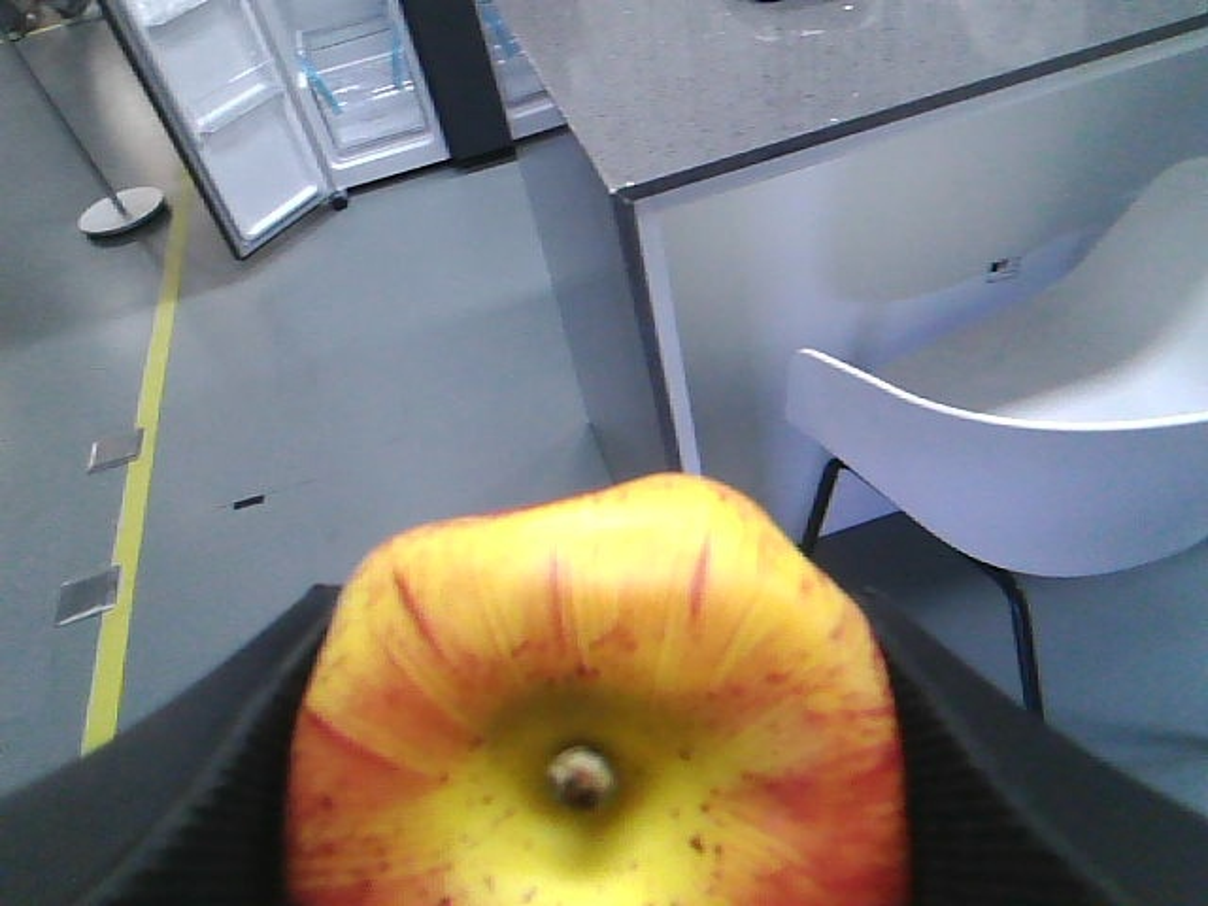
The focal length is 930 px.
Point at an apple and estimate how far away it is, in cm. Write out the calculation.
Pixel: (593, 699)
Endpoints: (308, 689), (889, 689)
Size in the image = 889 − 308 = 581 px
Physical size ≈ 5.7 cm
Distance from the camera = focal length × physical size / size in the image = 930 × 5.7 / 581 = 9.1 cm
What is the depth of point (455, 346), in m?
2.241
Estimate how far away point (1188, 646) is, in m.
1.368
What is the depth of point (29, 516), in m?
2.070
